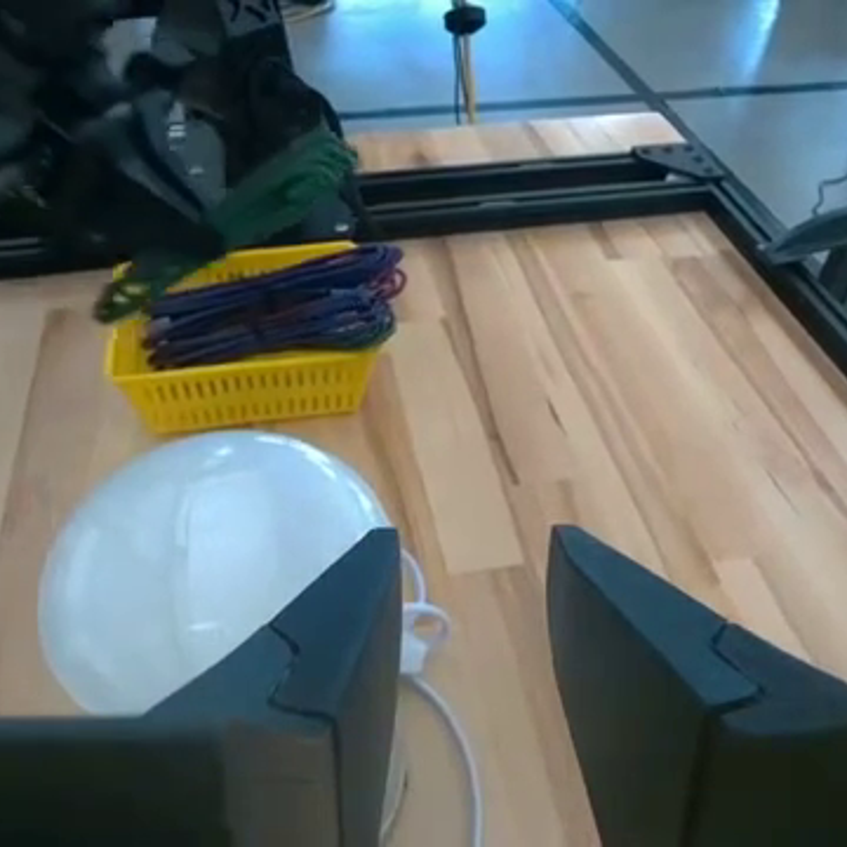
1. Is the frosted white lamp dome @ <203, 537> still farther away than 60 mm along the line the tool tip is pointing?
Yep.
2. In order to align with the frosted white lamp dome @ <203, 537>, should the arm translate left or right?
left
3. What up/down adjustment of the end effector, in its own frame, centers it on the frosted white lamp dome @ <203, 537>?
Down by 43 mm.
